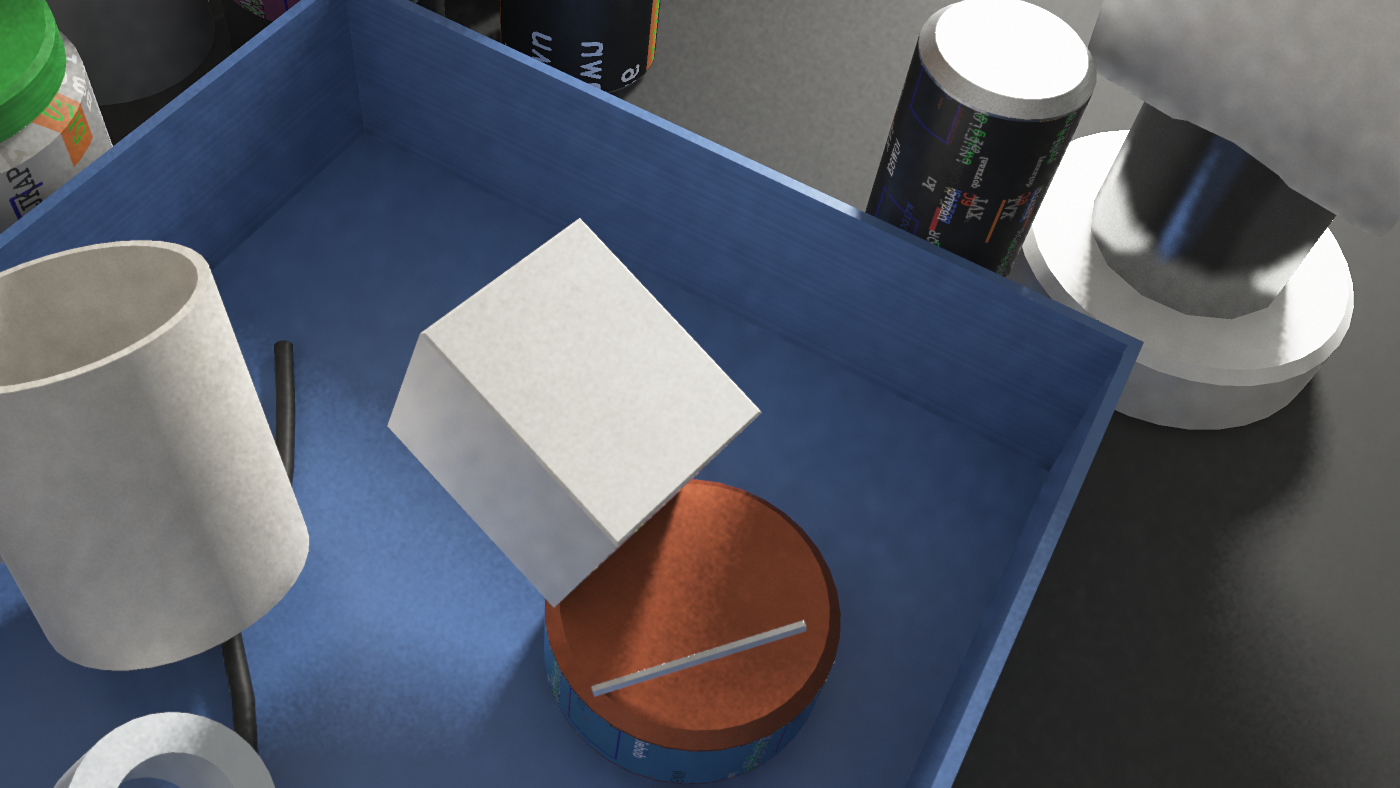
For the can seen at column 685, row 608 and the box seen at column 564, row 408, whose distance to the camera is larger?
the can
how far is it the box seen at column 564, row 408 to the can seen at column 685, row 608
8.2 centimetres
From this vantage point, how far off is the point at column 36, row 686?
36.1 centimetres
